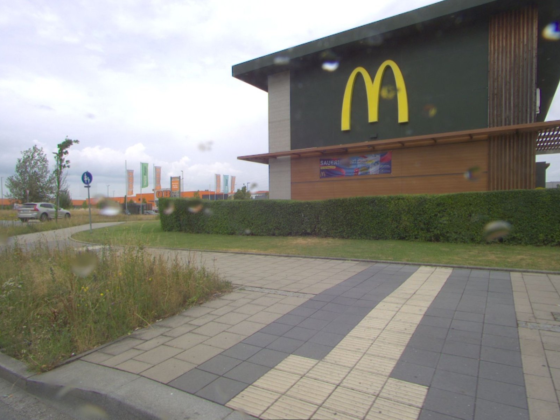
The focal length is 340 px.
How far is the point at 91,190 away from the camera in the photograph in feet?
55.0

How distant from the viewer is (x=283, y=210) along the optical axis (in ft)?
42.7

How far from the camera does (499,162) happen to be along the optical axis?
46.4ft

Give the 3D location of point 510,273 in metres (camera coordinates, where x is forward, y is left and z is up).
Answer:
(5.86, -4.02, -1.06)

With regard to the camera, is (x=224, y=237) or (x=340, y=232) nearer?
(x=340, y=232)

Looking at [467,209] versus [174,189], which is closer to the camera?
[467,209]

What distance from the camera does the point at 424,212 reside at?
1014cm

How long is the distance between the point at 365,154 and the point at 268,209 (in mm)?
6828

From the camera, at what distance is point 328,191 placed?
18.7m

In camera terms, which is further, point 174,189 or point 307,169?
point 174,189

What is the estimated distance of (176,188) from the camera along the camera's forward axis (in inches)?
2529

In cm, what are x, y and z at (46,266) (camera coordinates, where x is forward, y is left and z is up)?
(562, 376, -88)

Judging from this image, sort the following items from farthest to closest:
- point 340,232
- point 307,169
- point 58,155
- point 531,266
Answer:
point 58,155, point 307,169, point 340,232, point 531,266

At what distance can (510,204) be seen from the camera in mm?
8918

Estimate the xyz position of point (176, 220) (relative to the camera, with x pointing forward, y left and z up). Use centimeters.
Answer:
(1724, 513, -50)

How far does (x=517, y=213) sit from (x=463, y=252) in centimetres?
220

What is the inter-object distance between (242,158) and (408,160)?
955cm

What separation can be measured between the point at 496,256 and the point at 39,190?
65000 mm

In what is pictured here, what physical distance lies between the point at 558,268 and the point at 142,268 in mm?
6872

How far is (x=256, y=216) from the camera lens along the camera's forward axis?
13795 mm

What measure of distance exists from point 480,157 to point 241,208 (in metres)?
10.4

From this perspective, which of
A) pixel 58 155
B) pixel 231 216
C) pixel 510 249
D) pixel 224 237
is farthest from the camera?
pixel 58 155

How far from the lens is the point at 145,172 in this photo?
208 feet
